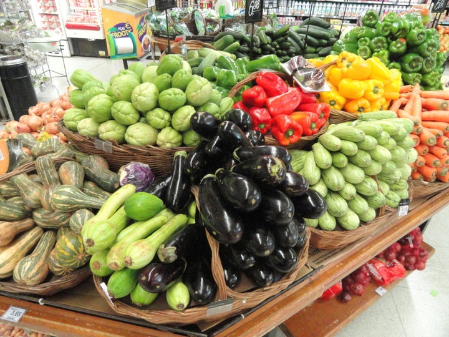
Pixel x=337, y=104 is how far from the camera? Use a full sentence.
Pixel x=337, y=104 lies at roughly 1.80 metres from the camera.

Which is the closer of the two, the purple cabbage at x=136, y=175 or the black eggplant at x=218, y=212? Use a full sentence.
Between the purple cabbage at x=136, y=175 and the black eggplant at x=218, y=212, the one more in the foreground is the black eggplant.

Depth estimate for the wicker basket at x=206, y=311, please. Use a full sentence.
The depth of the wicker basket at x=206, y=311 is 0.98 metres.

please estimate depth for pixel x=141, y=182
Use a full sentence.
Looking through the camera, pixel x=141, y=182 is about 1.31 metres away.

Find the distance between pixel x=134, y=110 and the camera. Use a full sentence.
Pixel x=134, y=110 lies at roughly 1.38 metres from the camera.

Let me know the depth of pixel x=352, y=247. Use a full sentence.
In camera coordinates, pixel x=352, y=247 has a depth of 1.43 metres.

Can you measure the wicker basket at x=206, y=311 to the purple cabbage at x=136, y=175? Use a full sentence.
Between the wicker basket at x=206, y=311 and the purple cabbage at x=136, y=175, the distance is 0.55 metres.

